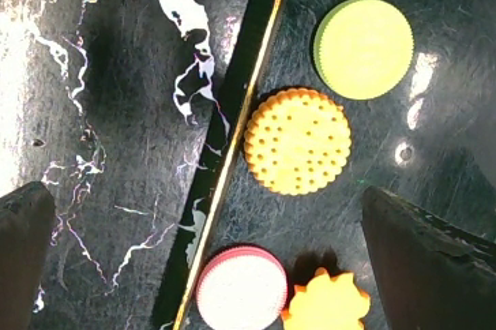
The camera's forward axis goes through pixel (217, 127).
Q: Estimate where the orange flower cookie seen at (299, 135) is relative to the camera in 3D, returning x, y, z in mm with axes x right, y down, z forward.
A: 36, 3, 234
